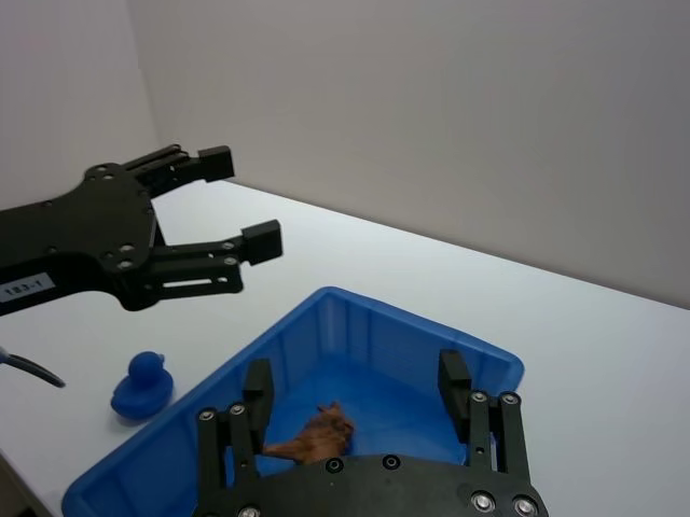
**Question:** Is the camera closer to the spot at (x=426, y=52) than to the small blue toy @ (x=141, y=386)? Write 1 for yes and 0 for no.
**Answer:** 0

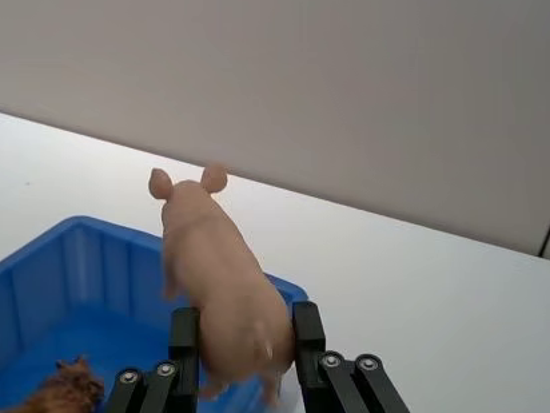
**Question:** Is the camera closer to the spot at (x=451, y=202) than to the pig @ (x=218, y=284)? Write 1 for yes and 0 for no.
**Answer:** 0

